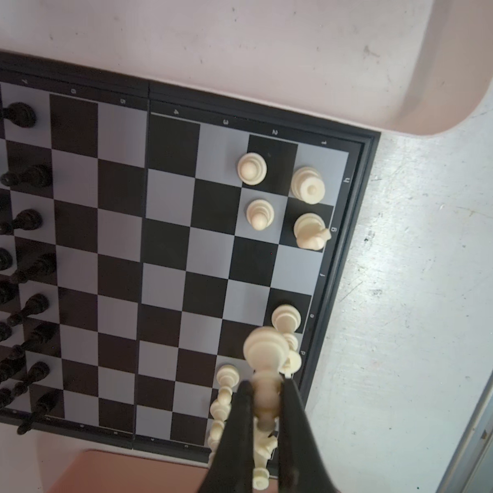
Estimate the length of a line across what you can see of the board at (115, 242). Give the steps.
True size ≈ 24.9 cm
Opposite edges: (75, 436), (149, 81)
Size in the image = √((149 - 75)² + (436 - 81)²) = 363 px
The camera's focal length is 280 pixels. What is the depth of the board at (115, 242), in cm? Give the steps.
Distance from the camera = focal length × true size / size in the image = 280 × 24.9 / 363 = 19.2 cm
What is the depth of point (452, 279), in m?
0.190
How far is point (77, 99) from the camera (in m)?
0.150
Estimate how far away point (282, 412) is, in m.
0.078
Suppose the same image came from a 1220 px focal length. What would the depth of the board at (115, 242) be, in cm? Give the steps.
Distance from the camera = focal length × true size / size in the image = 1220 × 24.9 / 363 = 83.7 cm
